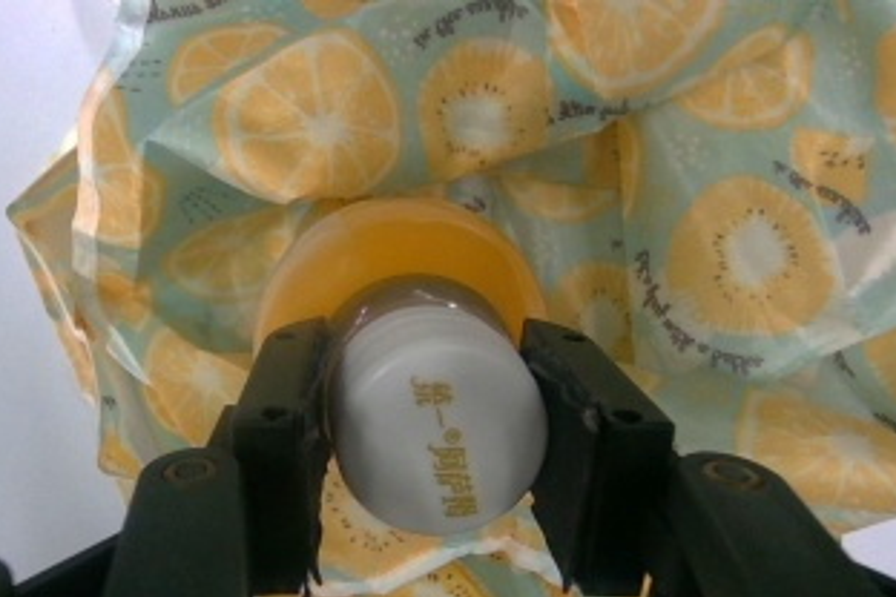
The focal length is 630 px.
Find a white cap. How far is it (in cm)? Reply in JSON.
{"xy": [435, 411], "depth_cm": 8.7}
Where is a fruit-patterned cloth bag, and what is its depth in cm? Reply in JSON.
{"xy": [705, 150], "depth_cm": 18.6}
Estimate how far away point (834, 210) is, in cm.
17.7
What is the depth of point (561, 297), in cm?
22.6
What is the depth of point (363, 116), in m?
0.15
